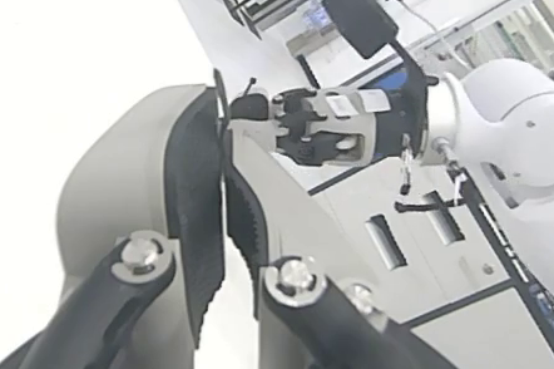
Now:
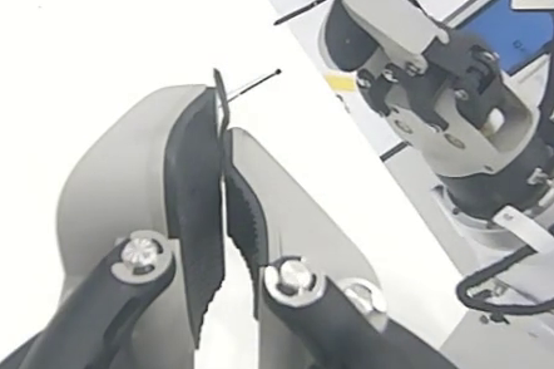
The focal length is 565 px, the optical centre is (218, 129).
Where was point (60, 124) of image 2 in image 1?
[27, 141]
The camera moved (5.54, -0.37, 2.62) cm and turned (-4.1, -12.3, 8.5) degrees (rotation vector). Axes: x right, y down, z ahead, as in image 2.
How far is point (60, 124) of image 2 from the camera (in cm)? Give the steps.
In image 1: (27, 141)
Lens distortion: small
Corrected for the turn = (27, 141) rotated by (4.1, 12.3, -8.5) degrees = (155, 119)
Shift in x = 155 − 60 = 95 px
Pixels from centre = 155 − 218 = -63 px
Depth = (focal length × move right − pixels from centre × move ahead) ÷ shift = (565 × 5.54 − (-63) × 2.62) ÷ 95 = (3130.1 − (-165.06)) ÷ 95 = 3295.16 ÷ 95 = 34.7 cm
